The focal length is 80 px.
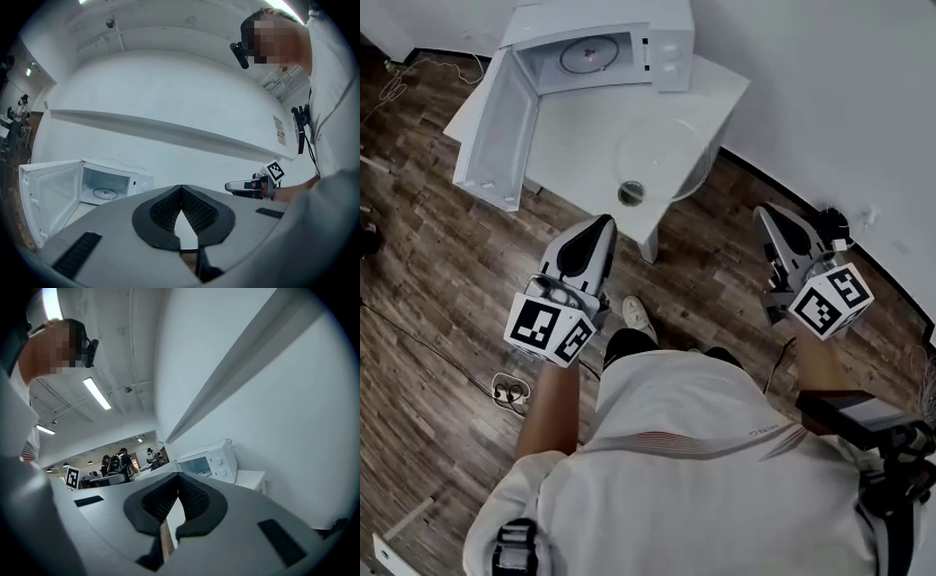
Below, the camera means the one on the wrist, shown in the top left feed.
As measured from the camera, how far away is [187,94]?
0.861m

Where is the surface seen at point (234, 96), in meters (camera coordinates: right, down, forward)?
(0.745, -0.660, 0.967)

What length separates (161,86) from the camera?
850 millimetres

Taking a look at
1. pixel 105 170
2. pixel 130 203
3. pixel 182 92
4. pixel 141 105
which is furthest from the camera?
pixel 182 92

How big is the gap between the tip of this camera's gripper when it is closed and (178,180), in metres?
0.752

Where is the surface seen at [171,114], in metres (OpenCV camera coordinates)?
(-0.091, -0.282, 0.778)

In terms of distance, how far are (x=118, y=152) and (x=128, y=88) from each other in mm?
764

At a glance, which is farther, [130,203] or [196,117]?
[196,117]

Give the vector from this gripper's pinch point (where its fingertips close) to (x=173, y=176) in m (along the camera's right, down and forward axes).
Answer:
(-0.085, 0.264, 0.689)

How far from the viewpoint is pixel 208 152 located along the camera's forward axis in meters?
0.900

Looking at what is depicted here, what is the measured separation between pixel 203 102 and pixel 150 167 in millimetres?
889

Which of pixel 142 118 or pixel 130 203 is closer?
pixel 130 203

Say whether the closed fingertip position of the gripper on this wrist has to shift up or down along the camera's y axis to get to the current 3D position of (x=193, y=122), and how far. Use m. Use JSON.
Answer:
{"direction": "up", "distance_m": 0.266}

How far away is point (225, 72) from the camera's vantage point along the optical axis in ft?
3.582

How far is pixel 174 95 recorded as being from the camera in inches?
33.00

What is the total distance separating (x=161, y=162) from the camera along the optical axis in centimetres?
81.8

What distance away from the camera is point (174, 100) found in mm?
820

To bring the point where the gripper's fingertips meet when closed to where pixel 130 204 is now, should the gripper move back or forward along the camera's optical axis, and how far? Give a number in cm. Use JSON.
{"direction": "back", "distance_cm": 5.1}

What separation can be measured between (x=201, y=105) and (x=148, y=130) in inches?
24.90

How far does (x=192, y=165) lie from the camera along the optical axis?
84.6 centimetres

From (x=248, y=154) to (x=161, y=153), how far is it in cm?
111.1

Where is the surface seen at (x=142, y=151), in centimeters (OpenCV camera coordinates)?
(-38.4, 7.7, 82.1)

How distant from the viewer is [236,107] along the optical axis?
3.008ft

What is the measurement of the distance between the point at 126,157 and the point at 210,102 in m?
1.091

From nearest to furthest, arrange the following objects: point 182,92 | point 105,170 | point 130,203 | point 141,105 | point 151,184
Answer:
point 130,203 < point 105,170 < point 151,184 < point 141,105 < point 182,92

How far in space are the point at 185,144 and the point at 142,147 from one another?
44.6 centimetres
